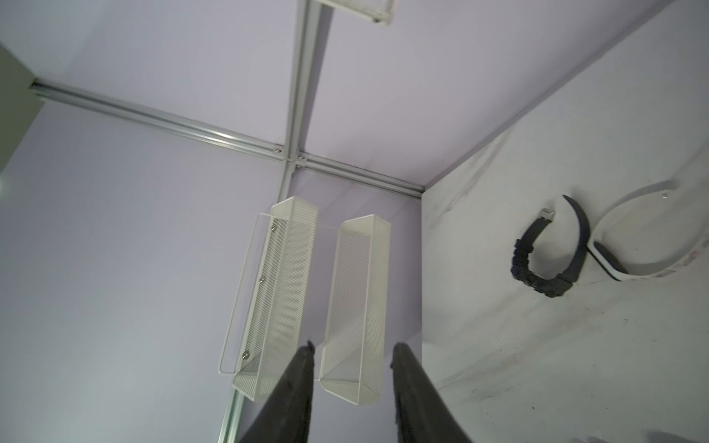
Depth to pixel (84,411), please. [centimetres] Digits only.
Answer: 42.7
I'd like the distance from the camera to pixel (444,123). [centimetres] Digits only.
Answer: 52.0
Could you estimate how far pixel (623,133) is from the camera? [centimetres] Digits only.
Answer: 29.6
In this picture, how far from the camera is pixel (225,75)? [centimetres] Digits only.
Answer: 46.4
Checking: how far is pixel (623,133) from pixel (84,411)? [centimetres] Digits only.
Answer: 89.4
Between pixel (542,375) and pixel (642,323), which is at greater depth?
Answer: pixel (542,375)
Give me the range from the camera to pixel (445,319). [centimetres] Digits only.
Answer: 53.1
